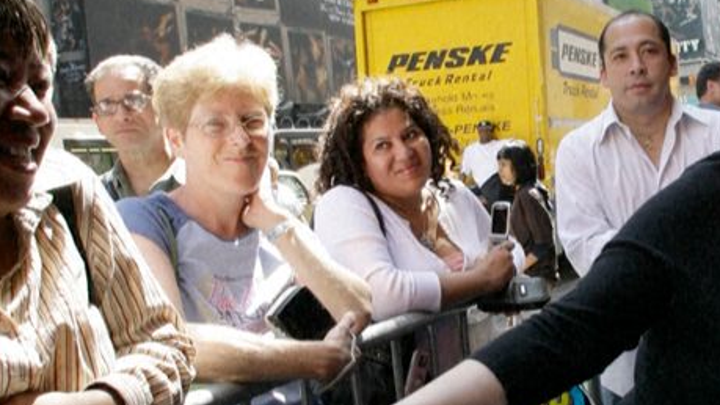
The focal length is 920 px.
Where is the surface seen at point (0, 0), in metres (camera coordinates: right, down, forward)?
(-0.56, -0.32, 1.61)

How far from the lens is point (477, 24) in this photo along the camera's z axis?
1158 centimetres

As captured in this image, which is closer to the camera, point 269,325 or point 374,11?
point 269,325

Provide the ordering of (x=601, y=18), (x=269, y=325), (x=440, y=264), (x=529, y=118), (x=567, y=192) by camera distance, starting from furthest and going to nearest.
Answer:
(x=601, y=18) > (x=529, y=118) > (x=567, y=192) > (x=440, y=264) > (x=269, y=325)

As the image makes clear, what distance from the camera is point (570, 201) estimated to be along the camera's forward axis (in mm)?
4080

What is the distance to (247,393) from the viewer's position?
6.76 feet

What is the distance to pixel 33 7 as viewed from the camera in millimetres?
1692

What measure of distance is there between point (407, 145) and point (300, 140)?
10.8 metres

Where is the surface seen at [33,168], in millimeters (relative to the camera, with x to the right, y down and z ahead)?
(-538, -51, 1654)

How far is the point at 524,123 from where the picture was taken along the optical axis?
1135cm

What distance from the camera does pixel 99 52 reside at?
2447 centimetres

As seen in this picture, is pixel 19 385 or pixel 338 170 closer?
pixel 19 385

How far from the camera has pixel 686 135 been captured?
4.15 m

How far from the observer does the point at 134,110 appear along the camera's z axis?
4.87m

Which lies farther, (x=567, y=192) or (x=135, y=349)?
(x=567, y=192)

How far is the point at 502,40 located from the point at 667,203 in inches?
394

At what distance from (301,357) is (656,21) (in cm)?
282

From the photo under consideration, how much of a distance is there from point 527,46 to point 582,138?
23.8 feet

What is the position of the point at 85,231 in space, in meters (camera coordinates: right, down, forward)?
(-0.54, 0.06, 1.94)

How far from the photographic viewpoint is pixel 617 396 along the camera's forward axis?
3.43 meters

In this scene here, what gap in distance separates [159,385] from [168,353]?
0.13 metres

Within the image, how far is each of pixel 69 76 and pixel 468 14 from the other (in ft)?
51.1

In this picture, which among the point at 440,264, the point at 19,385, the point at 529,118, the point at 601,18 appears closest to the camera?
the point at 19,385
